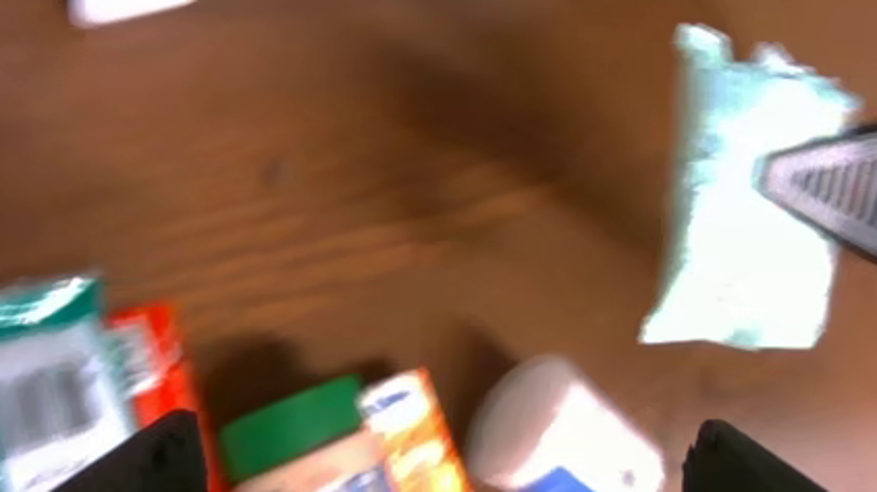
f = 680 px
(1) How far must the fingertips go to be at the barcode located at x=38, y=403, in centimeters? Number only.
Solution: 24.6
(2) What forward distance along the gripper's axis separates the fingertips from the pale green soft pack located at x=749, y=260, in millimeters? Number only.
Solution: 176
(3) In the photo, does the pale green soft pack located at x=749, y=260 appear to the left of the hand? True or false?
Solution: false
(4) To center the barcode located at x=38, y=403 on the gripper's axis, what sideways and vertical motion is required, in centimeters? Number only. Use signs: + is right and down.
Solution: [-16.8, 11.5]
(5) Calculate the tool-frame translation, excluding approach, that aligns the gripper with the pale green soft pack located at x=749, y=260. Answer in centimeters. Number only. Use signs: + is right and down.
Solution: [12.4, 6.9]
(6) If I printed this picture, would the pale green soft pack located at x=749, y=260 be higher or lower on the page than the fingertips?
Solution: higher
